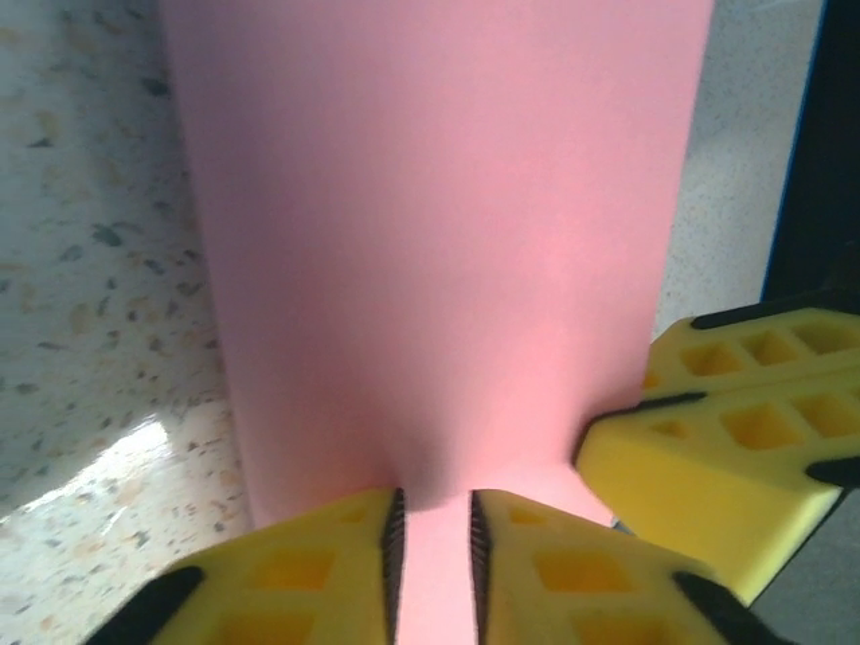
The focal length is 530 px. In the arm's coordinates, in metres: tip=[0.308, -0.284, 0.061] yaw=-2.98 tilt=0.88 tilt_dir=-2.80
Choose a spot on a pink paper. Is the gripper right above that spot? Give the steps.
Pink paper: at (437, 182)
Spot straight below the gripper: (422, 505)
Gap right in the picture ≈ -0.002 m
Gap up in the picture ≈ 0.058 m
Picture right, in the arm's axes = (cos(yaw), sin(yaw)) = (cos(-2.98), sin(-2.98)) = (-0.987, -0.161)
Picture up, in the arm's axes = (-sin(yaw), cos(yaw)) = (0.161, -0.987)
Move = gap right * picture right + gap up * picture up = -0.002 * (-0.987, -0.161) + 0.058 * (0.161, -0.987) = (0.011, -0.057) m
Goal = tip + move = (0.308, -0.284) + (0.011, -0.057) = (0.319, -0.341) m
Distance to move = sqrt(0.011^2 + (-0.057)^2) = 0.058 m
Lined up (within 0.02 m)? 0.058 >= 0.02, so no
